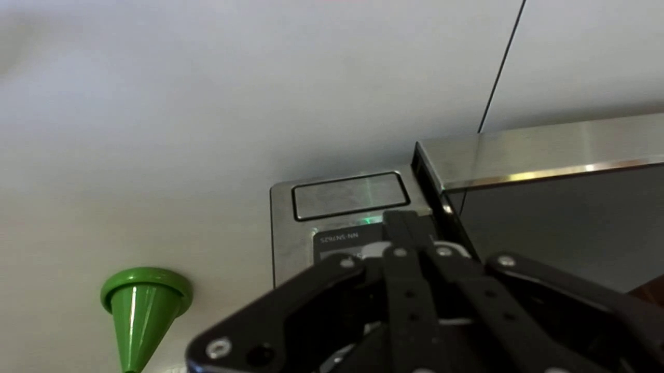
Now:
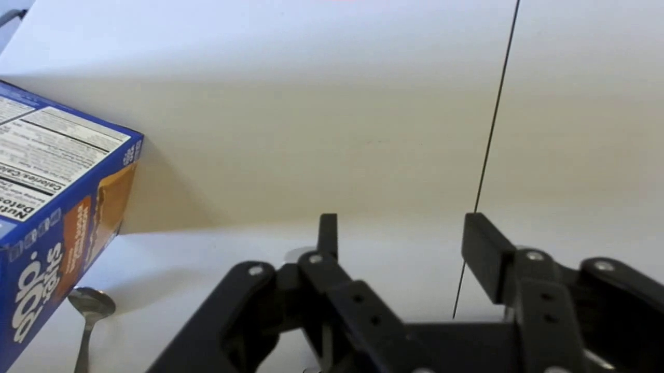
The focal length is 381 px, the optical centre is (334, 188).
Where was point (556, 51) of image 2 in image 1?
out of view
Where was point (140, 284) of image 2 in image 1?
out of view
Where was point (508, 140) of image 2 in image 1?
out of view
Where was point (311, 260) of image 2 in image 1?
on the gripper
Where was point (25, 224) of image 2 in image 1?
out of view
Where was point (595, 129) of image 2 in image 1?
out of view
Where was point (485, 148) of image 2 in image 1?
out of view
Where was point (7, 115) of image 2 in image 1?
out of view
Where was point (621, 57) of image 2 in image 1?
out of view
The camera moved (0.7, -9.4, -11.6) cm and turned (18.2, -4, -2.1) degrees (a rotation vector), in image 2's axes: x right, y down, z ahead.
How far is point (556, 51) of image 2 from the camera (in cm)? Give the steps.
Match in image 1: out of view, so can't triangulate
Depth by eye: about 25.6 cm
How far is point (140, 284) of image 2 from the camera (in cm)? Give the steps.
Match in image 1: out of view, so can't triangulate
Depth by eye: about 31.5 cm
